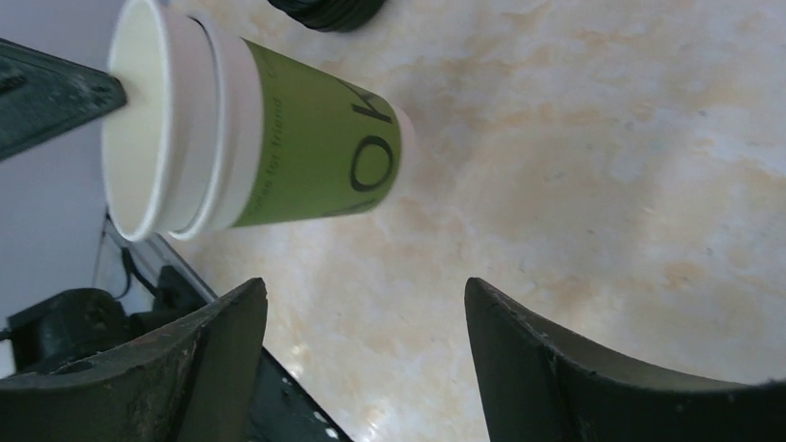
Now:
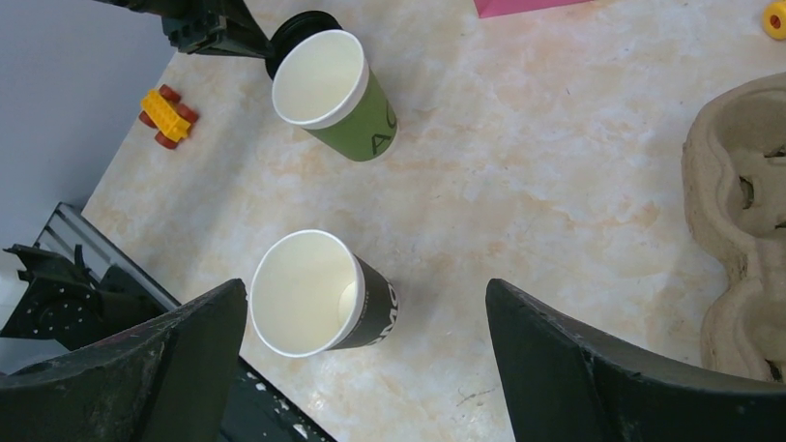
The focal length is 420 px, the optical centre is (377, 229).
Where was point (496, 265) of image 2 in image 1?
[683, 306]
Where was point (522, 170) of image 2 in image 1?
[742, 114]
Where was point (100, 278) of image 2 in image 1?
[155, 280]
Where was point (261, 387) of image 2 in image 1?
[332, 434]
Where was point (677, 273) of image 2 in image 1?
out of view
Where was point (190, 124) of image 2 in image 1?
hidden
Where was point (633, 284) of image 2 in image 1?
out of view
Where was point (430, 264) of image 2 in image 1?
[553, 293]
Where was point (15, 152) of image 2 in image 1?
[47, 148]
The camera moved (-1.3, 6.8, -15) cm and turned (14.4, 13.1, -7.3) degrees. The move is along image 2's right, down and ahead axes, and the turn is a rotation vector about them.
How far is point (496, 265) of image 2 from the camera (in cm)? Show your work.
In image 1: (683, 306)
Lens distortion: small
With the camera's turn undone = (683, 306) rotated by (-14.4, -13.1, 7.3) degrees = (556, 437)
Shift in y = 437 − 265 = 172 px
Pixels from centre = 437 − 229 = 208 px
Depth = (focal length × move down − pixels from centre × move ahead) / shift = (420 × 6.8 − 208 × (-15)) / 172 = (2856 − (-3120)) / 172 = 5976 / 172 = 34.7 cm
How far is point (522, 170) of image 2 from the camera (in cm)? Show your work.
In image 1: (742, 114)
Lens distortion: small
With the camera's turn undone = (742, 114) rotated by (-14.4, -13.1, 7.3) degrees = (597, 265)
Shift in y = 265 − 170 = 95 px
Pixels from centre = 265 − 229 = 36 px
Depth = (focal length × move down − pixels from centre × move ahead) / shift = (420 × 6.8 − 36 × (-15)) / 95 = (2856 − (-540)) / 95 = 3396 / 95 = 35.7 cm
